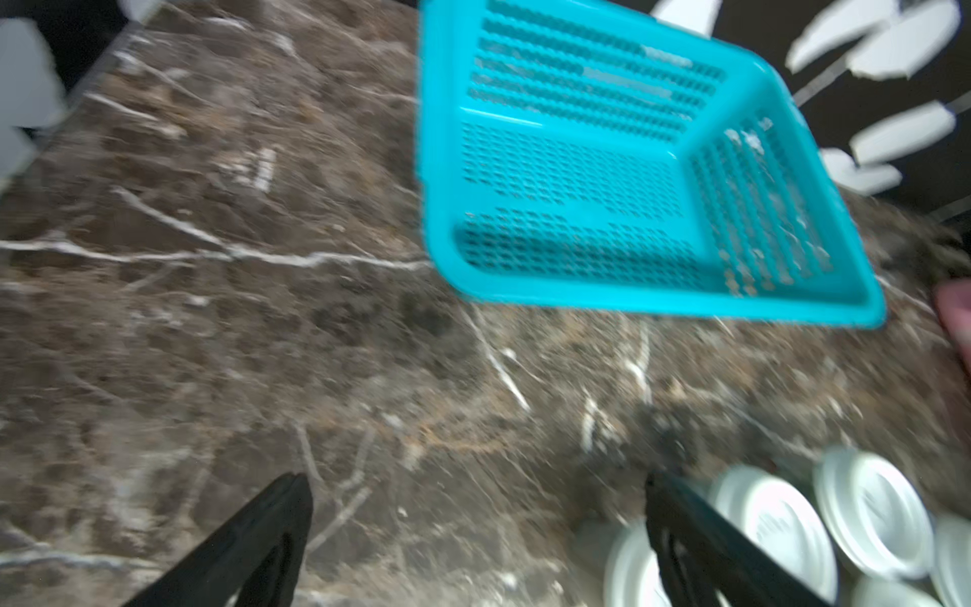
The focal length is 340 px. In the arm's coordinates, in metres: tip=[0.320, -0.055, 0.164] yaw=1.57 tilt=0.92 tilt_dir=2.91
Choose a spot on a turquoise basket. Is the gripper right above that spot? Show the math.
Turquoise basket: pixel (622, 173)
Spot straight below the gripper: (412, 469)
Gap right in the picture: about 0.210 m
Gap up in the picture: about 0.275 m
Picture right, in the arm's axes = (cos(yaw), sin(yaw)) = (cos(1.57), sin(1.57)) = (0.001, 1.000)
Picture up, in the arm's axes = (-sin(yaw), cos(yaw)) = (-1.000, 0.001)
Move = gap right * picture right + gap up * picture up = 0.210 * (0.001, 1.000) + 0.275 * (-1.000, 0.001) = (-0.275, 0.210) m
Target = tip + move = (0.320, -0.055) + (-0.275, 0.210) = (0.045, 0.155) m
Distance to move = sqrt((-0.275)^2 + 0.210^2) = 0.346 m
Lined up (within 0.02 m)? 0.346 >= 0.02, so no
